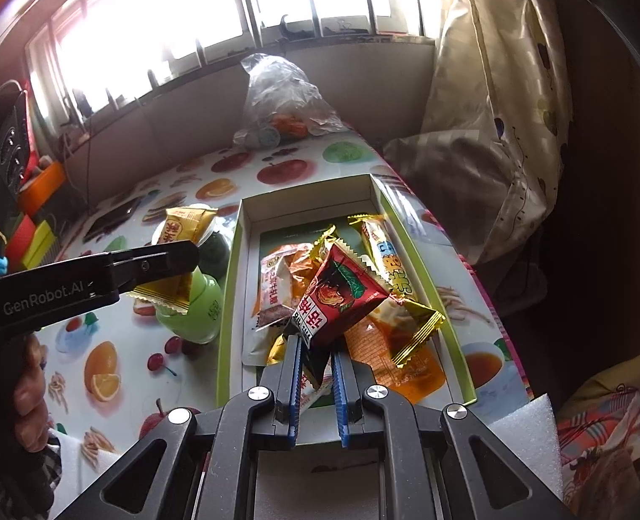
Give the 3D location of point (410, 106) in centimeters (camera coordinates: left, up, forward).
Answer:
(-24.1, 41.0, 57.0)

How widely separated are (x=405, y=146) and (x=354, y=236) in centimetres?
44.6

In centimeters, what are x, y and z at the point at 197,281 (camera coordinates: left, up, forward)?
(8.9, -1.5, 17.3)

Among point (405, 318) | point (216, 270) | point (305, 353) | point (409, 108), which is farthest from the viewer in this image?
point (409, 108)

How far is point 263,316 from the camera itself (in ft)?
0.599

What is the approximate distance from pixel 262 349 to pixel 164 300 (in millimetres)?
83

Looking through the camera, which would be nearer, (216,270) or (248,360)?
(248,360)

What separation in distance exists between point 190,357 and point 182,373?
1.6 cm

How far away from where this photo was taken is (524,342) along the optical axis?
54.2 cm

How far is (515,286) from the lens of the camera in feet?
1.651

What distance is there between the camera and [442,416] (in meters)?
0.063

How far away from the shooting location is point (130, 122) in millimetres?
472

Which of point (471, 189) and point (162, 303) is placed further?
point (471, 189)

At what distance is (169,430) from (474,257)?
556 millimetres

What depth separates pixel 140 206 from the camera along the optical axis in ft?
1.429

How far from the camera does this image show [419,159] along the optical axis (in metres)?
0.536

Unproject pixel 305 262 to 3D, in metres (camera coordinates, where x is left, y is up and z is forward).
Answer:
(0.013, -0.003, 0.227)

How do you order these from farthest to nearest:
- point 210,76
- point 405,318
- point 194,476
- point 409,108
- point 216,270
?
point 409,108 > point 210,76 > point 216,270 > point 405,318 > point 194,476

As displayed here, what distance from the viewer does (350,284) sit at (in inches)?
4.26

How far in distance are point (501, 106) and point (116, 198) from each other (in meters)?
0.919

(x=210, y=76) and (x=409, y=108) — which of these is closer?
(x=210, y=76)

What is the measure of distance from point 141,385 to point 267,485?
14.6 centimetres

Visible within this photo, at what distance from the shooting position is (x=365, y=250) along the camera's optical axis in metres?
0.235
